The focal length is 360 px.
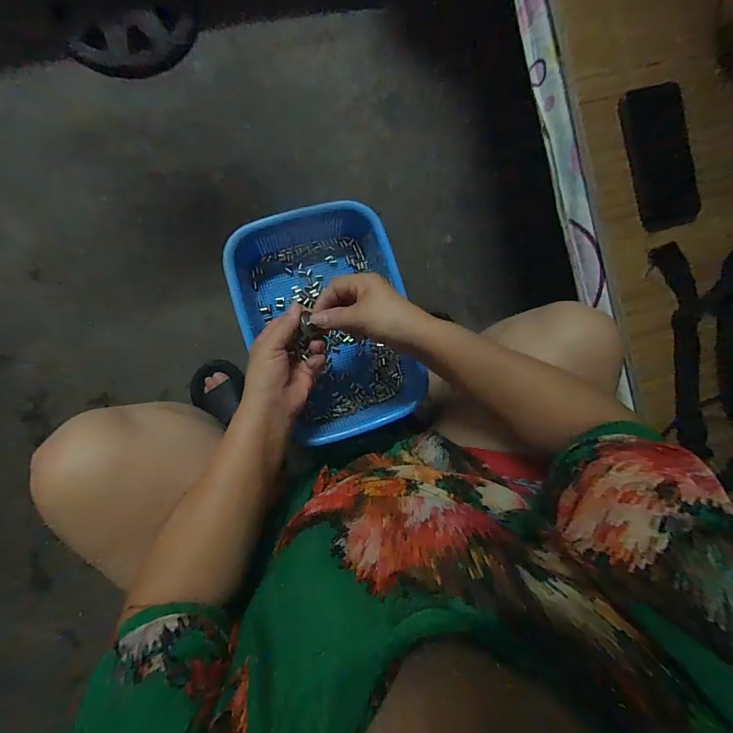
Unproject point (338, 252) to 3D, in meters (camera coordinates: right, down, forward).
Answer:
(-0.041, -0.164, 0.518)

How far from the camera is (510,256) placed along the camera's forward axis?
75.6cm

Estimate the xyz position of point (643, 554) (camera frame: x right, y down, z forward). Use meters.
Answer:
(0.175, 0.118, 0.227)

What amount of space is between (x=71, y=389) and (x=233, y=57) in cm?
79.4

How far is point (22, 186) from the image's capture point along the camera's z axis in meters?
0.682

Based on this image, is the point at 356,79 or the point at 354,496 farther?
the point at 356,79

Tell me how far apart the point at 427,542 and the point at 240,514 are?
0.177 metres

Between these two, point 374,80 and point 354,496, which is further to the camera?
point 374,80

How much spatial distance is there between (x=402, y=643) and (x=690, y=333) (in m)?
0.488

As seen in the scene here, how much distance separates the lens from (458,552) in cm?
27.3

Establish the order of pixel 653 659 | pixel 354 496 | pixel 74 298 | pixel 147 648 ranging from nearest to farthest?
pixel 653 659 < pixel 147 648 < pixel 354 496 < pixel 74 298

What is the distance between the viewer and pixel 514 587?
9.13 inches

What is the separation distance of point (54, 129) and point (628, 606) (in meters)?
1.057

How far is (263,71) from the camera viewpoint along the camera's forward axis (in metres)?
0.810

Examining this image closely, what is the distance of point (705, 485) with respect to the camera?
285 mm

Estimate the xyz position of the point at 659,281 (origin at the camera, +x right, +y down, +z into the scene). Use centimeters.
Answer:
(37.1, -10.8, 45.6)

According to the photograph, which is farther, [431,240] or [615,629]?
[431,240]

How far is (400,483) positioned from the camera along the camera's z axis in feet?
1.417

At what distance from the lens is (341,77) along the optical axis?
81.9 cm

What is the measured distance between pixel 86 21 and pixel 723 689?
1171mm

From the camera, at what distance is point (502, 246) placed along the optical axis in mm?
765

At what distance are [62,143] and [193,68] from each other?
1.011 ft

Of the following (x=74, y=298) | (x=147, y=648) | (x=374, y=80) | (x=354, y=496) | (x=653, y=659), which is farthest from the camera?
(x=374, y=80)
